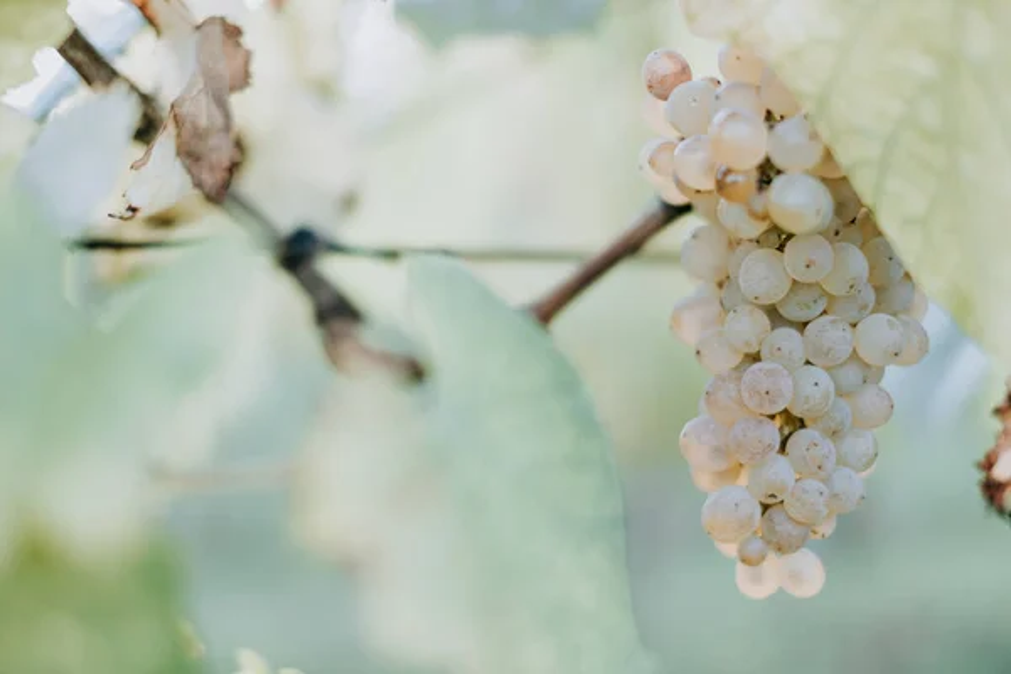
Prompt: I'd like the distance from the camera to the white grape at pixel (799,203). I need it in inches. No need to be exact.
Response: 14

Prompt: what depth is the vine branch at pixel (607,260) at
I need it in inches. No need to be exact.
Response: 19

